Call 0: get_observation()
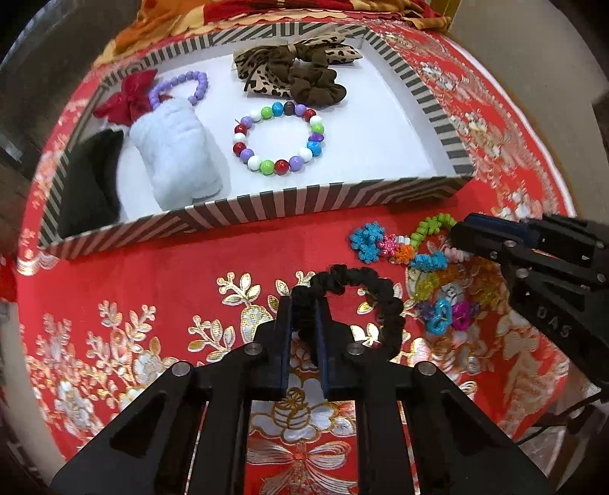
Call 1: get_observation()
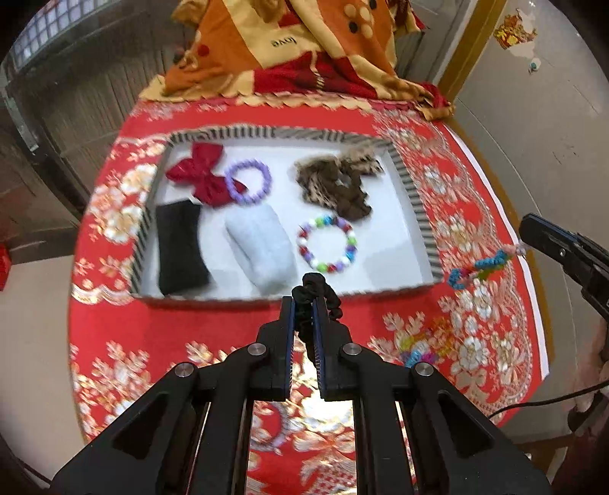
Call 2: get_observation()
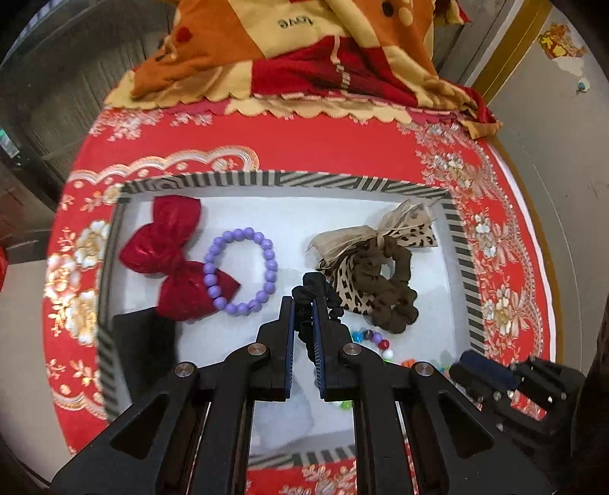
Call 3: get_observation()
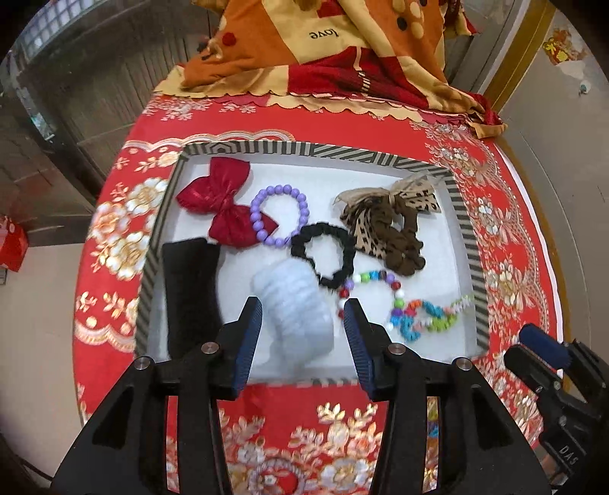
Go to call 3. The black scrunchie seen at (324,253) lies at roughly 23 centimetres from the camera.
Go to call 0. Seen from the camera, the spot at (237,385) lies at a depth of 6 centimetres.
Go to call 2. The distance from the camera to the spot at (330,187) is 21 centimetres.
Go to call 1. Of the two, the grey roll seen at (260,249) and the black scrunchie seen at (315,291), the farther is the grey roll.
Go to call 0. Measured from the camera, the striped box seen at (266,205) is 12 centimetres away.
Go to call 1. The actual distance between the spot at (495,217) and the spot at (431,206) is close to 19 centimetres.
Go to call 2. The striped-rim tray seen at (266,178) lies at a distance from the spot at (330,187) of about 6 centimetres.
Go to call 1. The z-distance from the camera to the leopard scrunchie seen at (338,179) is 29 centimetres.
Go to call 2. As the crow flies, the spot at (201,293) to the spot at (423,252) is 21 centimetres.
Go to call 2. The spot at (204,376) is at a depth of 7 centimetres.
